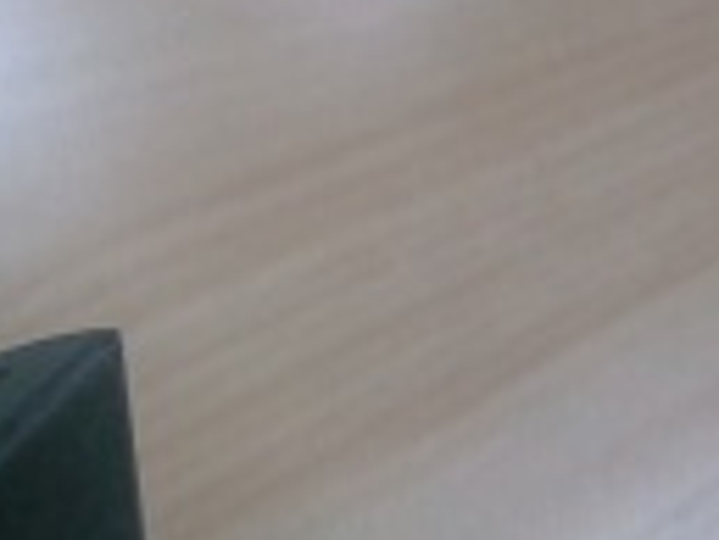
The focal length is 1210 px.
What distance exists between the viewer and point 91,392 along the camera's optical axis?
9.1 cm

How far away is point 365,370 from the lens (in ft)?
0.756

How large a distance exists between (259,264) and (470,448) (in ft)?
0.209

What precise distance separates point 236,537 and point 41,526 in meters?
0.121

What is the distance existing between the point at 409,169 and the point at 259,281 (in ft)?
0.162

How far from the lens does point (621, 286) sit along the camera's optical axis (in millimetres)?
249

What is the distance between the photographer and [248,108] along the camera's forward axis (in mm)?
296

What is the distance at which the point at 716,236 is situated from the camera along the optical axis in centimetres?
26.1

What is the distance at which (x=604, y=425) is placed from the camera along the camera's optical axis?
0.719ft

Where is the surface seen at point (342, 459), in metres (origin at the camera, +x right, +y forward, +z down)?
(-0.002, 0.214, 0.033)

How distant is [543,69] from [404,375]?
11.7 centimetres

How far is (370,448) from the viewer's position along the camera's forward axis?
8.51 inches

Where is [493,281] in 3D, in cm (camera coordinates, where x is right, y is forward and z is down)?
(2.8, 25.0, 0.2)

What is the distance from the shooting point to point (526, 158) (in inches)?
11.15

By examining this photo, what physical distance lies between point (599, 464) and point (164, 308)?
89 mm

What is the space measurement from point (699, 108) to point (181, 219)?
13.2 centimetres

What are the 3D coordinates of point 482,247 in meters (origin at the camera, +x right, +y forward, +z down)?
(0.027, 0.258, -0.005)

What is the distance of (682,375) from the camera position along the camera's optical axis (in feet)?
0.751
